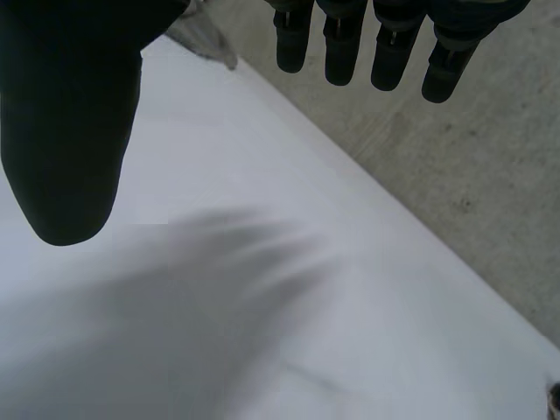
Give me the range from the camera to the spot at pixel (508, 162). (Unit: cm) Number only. 54.9
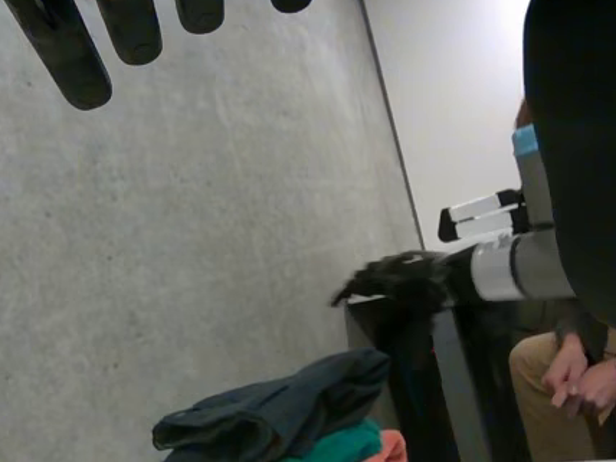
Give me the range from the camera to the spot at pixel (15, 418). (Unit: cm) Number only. 74.1
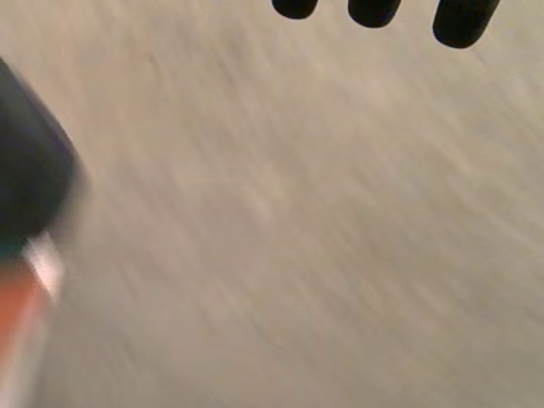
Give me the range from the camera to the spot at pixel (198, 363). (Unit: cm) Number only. 69.6
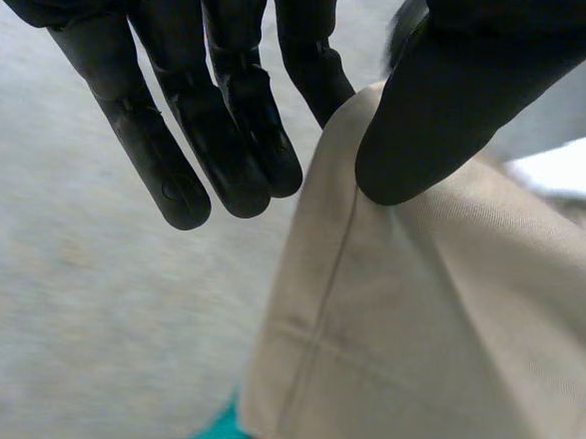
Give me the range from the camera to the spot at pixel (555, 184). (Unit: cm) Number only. 72.5
